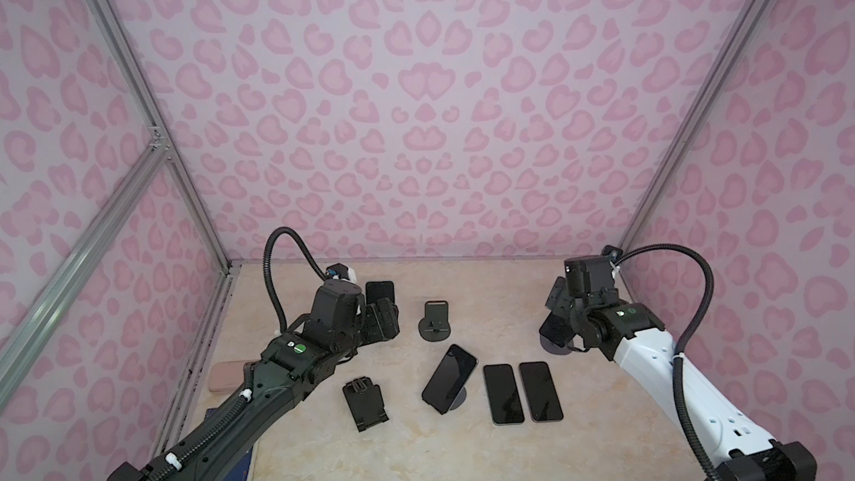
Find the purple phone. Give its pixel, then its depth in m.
(502, 392), 0.952 m
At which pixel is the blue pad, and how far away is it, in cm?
(242, 477), 82.0 cm
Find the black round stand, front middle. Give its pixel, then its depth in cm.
(461, 401), 94.6 cm
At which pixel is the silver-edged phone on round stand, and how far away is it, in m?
(541, 397), 0.947 m
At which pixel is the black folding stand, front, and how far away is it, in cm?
(364, 398), 86.5 cm
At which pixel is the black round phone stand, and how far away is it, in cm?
(434, 328), 102.3 cm
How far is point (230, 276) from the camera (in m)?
1.218
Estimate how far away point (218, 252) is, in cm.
120.1
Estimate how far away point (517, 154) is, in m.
1.016
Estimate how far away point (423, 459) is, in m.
0.867
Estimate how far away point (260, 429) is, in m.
0.498
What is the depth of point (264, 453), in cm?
87.1
